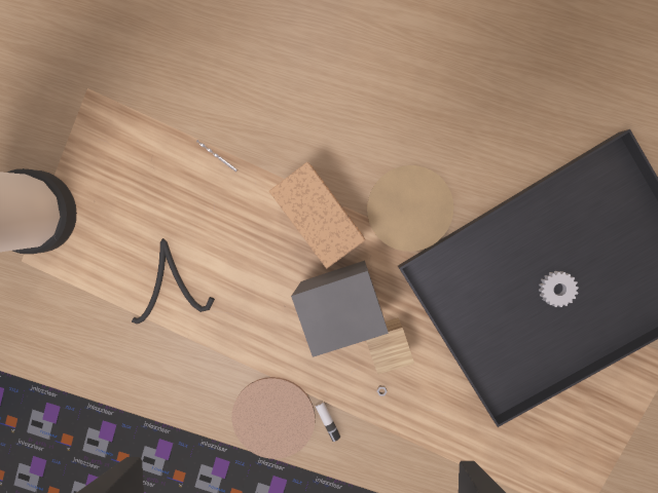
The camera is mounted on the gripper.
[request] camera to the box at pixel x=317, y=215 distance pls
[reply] Roughly 15.9 inches
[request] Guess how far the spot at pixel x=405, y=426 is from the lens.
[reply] Roughly 18.8 inches
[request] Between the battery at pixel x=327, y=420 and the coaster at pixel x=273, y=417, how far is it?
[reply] Roughly 2.3 inches
